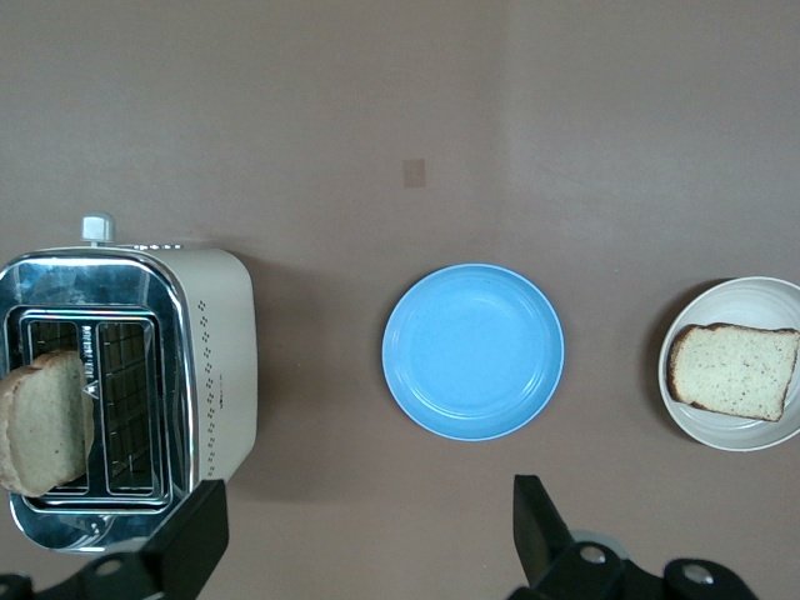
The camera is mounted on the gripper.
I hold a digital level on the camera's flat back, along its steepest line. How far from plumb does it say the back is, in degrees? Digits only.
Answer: 83
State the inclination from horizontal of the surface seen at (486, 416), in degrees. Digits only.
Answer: 18
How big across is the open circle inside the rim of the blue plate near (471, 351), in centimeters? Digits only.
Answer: 18.6
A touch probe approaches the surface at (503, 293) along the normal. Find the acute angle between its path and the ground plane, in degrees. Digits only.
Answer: 77
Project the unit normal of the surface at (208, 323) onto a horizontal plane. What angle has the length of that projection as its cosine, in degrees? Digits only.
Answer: 2
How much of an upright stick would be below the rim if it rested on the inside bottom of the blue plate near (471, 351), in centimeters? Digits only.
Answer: 1.4
